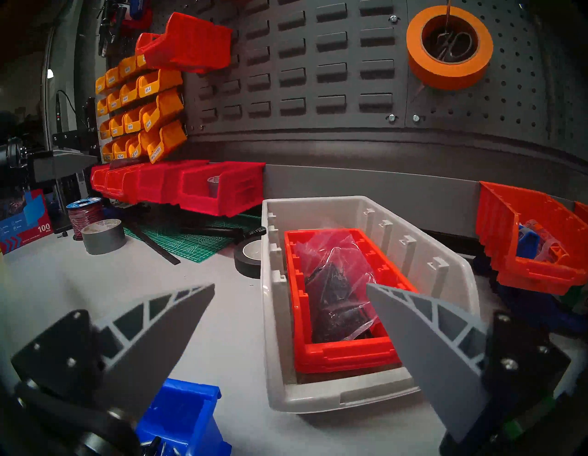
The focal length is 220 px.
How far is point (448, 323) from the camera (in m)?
0.07
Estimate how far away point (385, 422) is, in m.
0.15
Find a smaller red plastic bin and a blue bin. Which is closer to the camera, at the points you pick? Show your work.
Smaller red plastic bin: at (239, 193), depth ≈ 38.3 cm
Blue bin: at (178, 415), depth ≈ 12.5 cm
Depths: 12.5 < 38.3
Answer: blue bin
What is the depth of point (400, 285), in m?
0.19
